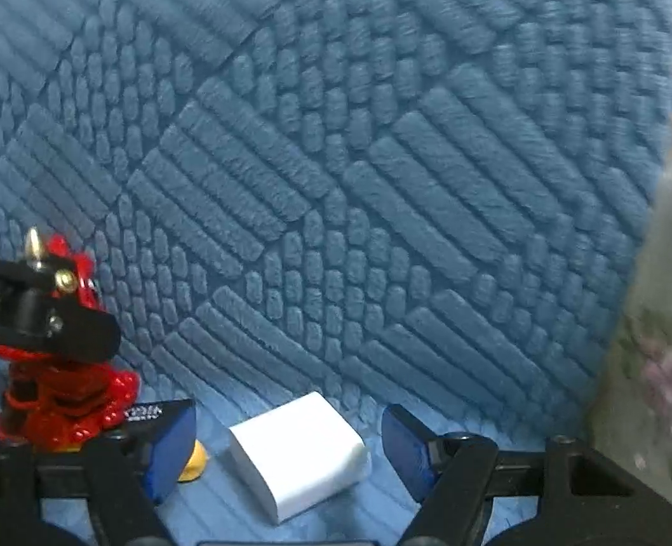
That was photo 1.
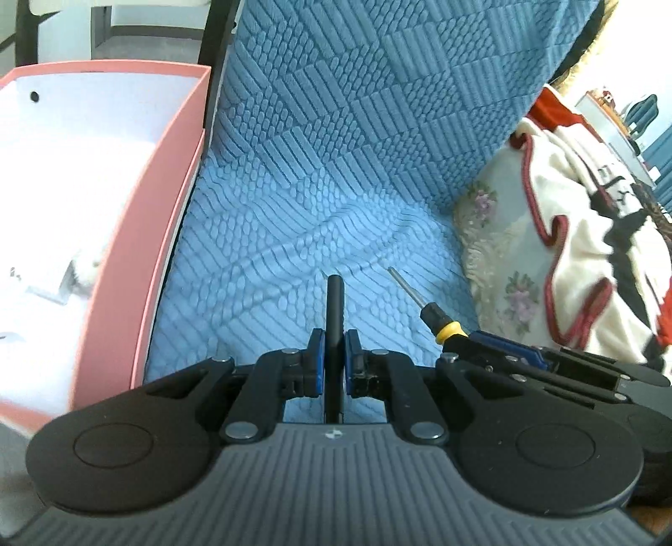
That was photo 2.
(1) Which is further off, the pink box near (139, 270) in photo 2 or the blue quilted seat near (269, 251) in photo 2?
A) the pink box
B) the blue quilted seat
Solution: B
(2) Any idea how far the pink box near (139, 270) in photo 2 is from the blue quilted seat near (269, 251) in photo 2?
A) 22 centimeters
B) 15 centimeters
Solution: B
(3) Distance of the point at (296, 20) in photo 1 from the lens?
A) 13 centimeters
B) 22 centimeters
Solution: A
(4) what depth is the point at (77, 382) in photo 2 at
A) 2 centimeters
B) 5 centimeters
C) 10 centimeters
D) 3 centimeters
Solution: C
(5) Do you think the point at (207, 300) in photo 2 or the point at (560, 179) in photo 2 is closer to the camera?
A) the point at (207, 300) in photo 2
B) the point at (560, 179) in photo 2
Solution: A
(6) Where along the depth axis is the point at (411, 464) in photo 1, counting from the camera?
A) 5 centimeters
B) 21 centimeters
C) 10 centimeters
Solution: C
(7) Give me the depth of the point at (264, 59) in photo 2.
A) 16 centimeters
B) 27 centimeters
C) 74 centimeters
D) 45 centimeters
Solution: B
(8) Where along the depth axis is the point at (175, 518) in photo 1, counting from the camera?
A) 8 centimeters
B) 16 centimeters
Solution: B
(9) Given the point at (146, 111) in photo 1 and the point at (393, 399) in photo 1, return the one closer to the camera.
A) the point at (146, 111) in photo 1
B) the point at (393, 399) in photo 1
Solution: A
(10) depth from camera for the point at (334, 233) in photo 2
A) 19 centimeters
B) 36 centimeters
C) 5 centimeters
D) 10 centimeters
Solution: B
